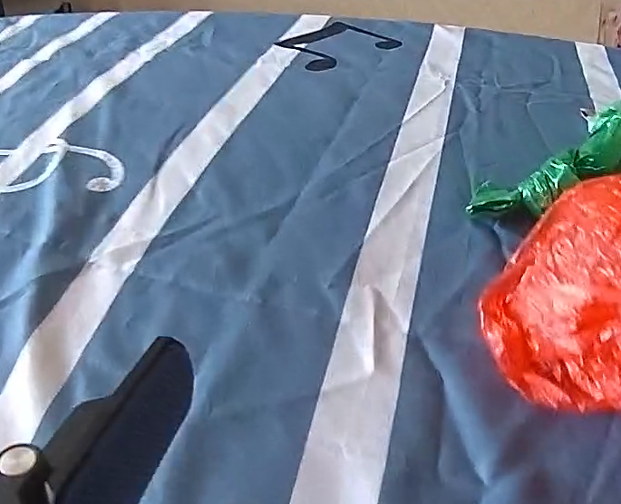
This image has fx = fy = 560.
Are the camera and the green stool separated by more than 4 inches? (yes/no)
I can't see the green stool here.

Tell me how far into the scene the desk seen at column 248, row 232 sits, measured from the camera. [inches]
10.7 inches

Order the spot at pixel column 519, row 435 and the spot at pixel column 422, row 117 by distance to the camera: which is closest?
The spot at pixel column 519, row 435

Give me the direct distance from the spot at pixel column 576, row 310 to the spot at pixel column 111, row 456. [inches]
5.8 inches

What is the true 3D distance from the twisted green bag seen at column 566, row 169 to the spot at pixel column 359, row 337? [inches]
4.9 inches

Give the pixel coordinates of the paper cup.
No paper cup in view, so I can't say.

